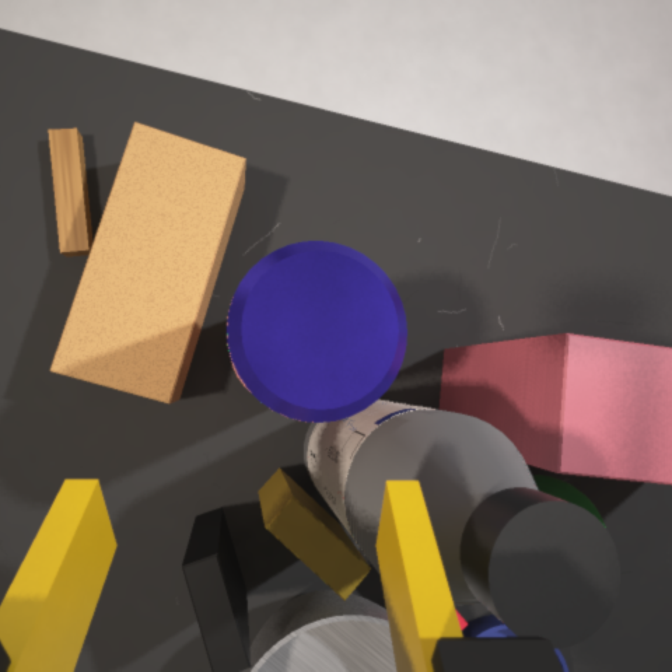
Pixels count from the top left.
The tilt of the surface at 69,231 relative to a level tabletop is 0 deg.
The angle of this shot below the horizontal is 77 deg.
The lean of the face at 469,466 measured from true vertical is 26 deg.
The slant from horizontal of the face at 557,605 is 0 deg.
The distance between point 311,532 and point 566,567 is 115 mm.
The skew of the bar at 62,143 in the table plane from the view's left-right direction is 82 deg.
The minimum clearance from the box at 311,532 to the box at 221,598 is 20 mm.
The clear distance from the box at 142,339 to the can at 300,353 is 18 mm.
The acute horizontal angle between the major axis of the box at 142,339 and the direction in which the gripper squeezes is 75 deg.
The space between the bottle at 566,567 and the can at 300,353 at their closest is 13 mm.
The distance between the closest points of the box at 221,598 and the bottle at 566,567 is 49 mm.
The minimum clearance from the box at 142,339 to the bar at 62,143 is 11 mm.
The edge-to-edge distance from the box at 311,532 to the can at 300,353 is 36 mm.
